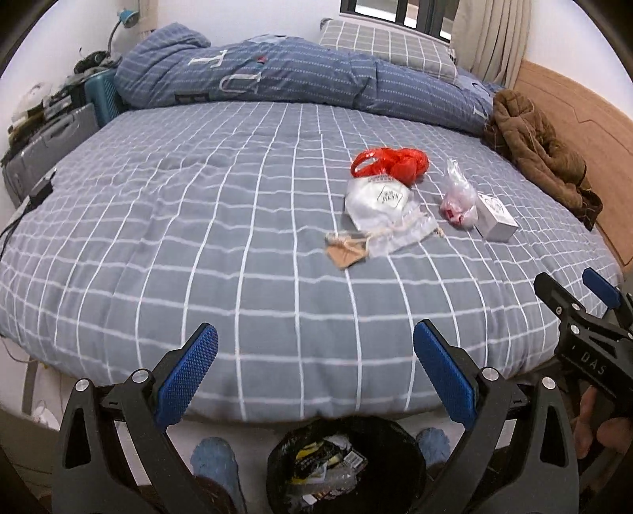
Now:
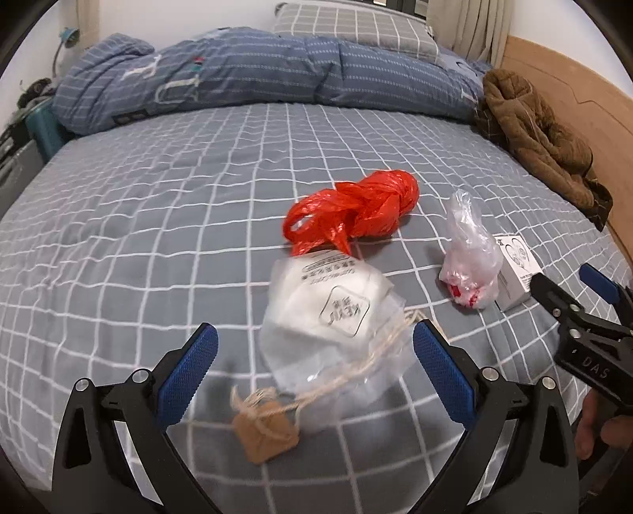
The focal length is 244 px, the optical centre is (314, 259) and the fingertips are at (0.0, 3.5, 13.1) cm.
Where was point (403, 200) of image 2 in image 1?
[419, 164]
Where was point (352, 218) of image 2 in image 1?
[390, 166]
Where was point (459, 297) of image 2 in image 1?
[452, 217]
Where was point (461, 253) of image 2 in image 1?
[452, 191]
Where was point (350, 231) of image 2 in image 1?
[389, 173]
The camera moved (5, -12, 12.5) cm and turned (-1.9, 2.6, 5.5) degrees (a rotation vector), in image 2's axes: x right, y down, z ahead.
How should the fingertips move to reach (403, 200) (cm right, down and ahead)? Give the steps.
Same point in image 1: (419, 164)
Lens distortion: too large to triangulate
Depth ≈ 21.2 cm
Right of the camera ≈ 8.4 cm
Down from the camera ≈ -5.5 cm
From the fingertips = (right, down, depth) - fingertips = (8.4, -5.5, 21.2) - (0.0, 3.5, 13.1) = (8.4, -9.0, 8.1) cm
Between the fingers? no
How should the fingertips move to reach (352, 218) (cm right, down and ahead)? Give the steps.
Same point in image 1: (390, 166)
Lens distortion: too large to triangulate
Depth ≈ 19.2 cm
Right of the camera ≈ 3.1 cm
Down from the camera ≈ -3.4 cm
From the fingertips = (right, down, depth) - fingertips = (3.1, -3.4, 19.2) - (0.0, 3.5, 13.1) = (3.1, -6.9, 6.1) cm
Between the fingers? no
